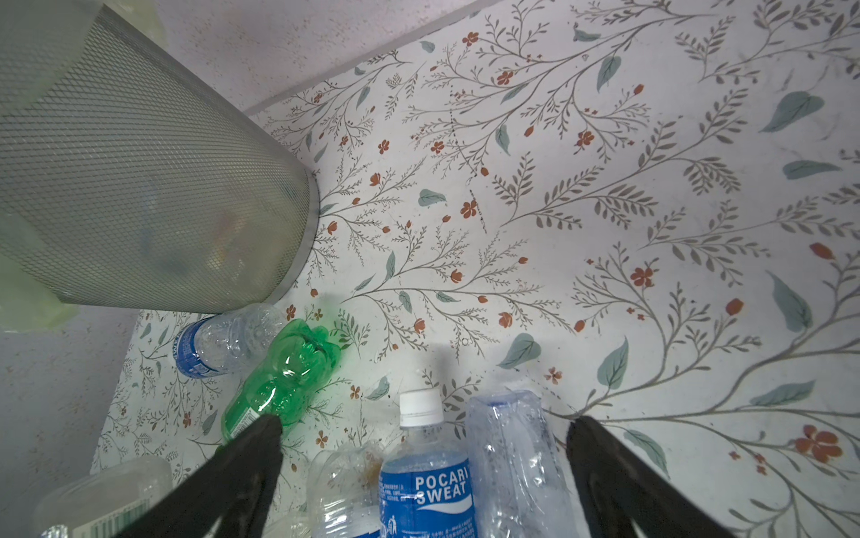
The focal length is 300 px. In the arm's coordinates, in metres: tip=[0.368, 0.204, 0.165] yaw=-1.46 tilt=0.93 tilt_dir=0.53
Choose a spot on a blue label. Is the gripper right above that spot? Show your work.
Blue label: pixel (425, 501)
Where the gripper would land: (510, 412)
Offset right in the image ~ -0.050 m
Offset up in the image ~ -0.047 m
Image right, in the arm's axes = (cos(yaw), sin(yaw)) = (cos(-1.46), sin(-1.46)) = (0.111, -0.994)
Image up, in the arm's axes = (-sin(yaw), cos(yaw)) = (0.994, 0.111)
Move = offset right * image right + offset up * image up = -0.050 * (0.111, -0.994) + (-0.047) * (0.994, 0.111) = (-0.052, 0.044) m
Target = tip + move = (0.368, 0.204) + (-0.052, 0.044) = (0.316, 0.248) m
Length of the move = sqrt((-0.052)**2 + 0.044**2) = 0.068 m
Lined up (within 0.02 m)? 0.068 >= 0.02, so no
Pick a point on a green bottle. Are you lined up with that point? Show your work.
Green bottle: pixel (282, 385)
Where the gripper would land: (510, 412)
Offset right in the image ~ -0.208 m
Offset up in the image ~ 0.012 m
Image right, in the arm's axes = (cos(yaw), sin(yaw)) = (cos(-1.46), sin(-1.46)) = (0.111, -0.994)
Image up, in the arm's axes = (-sin(yaw), cos(yaw)) = (0.994, 0.111)
Move = offset right * image right + offset up * image up = -0.208 * (0.111, -0.994) + 0.012 * (0.994, 0.111) = (-0.011, 0.208) m
Target = tip + move = (0.368, 0.204) + (-0.011, 0.208) = (0.357, 0.412) m
Length of the move = sqrt((-0.011)**2 + 0.208**2) = 0.208 m
Lined up (within 0.02 m)? 0.208 >= 0.02, so no
